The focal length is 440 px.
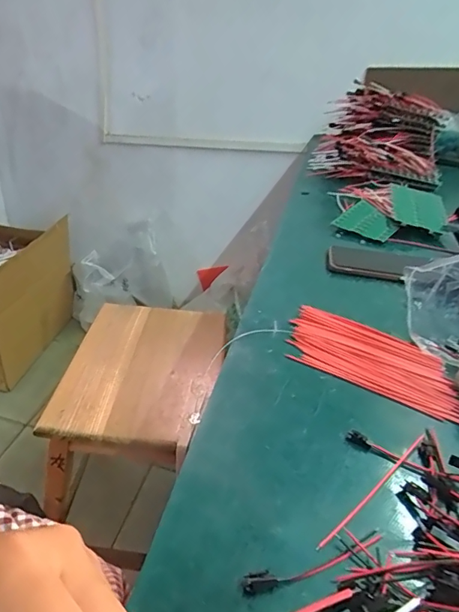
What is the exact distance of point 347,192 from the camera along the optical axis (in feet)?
2.90

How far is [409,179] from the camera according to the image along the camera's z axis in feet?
2.99

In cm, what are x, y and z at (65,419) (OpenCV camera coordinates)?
(-24.5, 16.9, 61.9)

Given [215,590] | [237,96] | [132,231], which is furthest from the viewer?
[132,231]

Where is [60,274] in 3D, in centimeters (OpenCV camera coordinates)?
(-59.8, -11.0, 145.7)

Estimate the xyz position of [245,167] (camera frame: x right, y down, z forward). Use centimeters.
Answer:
(4.1, -42.4, 134.8)

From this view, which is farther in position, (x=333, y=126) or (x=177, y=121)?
(x=177, y=121)

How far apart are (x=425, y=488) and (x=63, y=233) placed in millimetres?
1382

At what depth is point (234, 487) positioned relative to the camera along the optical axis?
320mm

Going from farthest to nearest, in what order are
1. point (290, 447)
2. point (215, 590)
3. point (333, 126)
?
point (333, 126), point (290, 447), point (215, 590)

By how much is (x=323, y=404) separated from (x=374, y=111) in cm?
82.9

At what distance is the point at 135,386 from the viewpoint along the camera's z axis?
28.47 inches

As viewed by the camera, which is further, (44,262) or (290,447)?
(44,262)

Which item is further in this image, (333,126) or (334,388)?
(333,126)

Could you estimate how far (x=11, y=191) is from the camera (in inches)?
65.21

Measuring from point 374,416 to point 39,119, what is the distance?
5.347ft

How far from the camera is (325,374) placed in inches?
17.21

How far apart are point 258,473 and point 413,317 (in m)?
0.25

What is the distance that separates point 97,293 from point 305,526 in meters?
1.34

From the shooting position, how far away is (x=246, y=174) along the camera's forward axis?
1.36 m

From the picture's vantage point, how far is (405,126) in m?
1.00

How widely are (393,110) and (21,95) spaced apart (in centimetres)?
128.0

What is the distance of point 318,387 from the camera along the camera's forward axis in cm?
41.9
